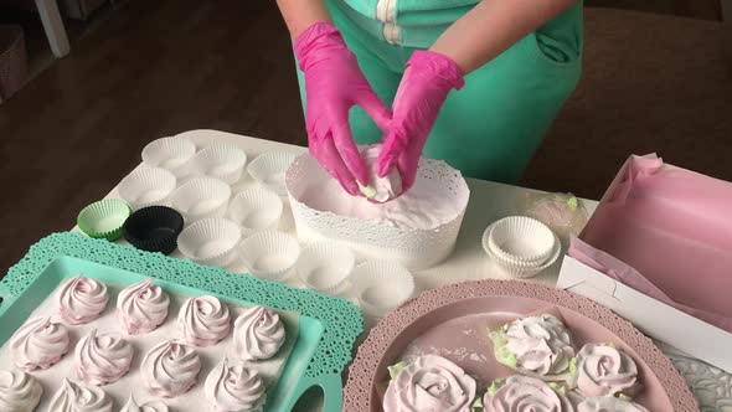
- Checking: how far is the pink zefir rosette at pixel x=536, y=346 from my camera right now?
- 99.3 cm.
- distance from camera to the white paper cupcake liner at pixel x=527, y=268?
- 109.0 cm.
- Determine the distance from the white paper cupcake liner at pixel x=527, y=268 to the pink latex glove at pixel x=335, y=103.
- 25.8 cm.
